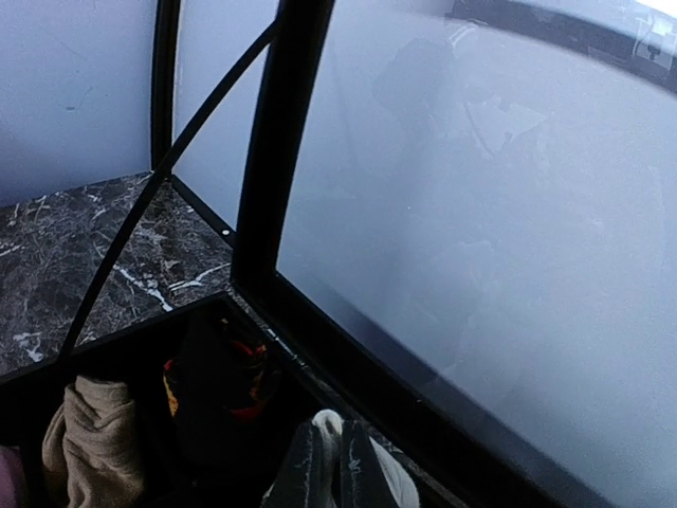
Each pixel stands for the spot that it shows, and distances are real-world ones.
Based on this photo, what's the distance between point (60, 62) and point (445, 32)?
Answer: 51.6 cm
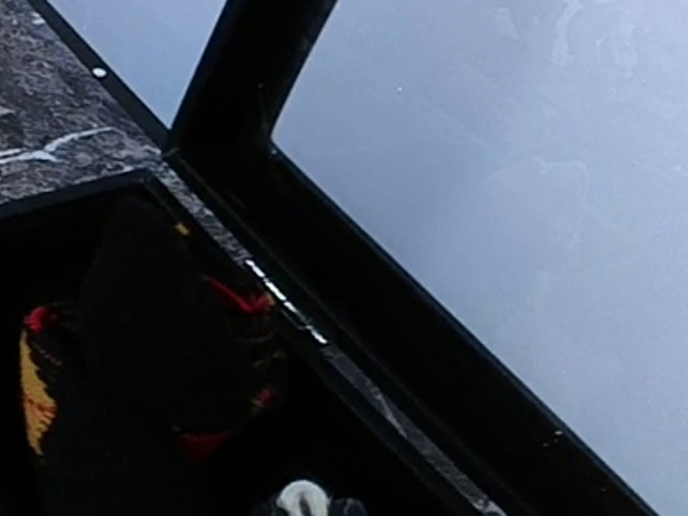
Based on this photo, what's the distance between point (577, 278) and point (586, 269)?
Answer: 0.5 cm
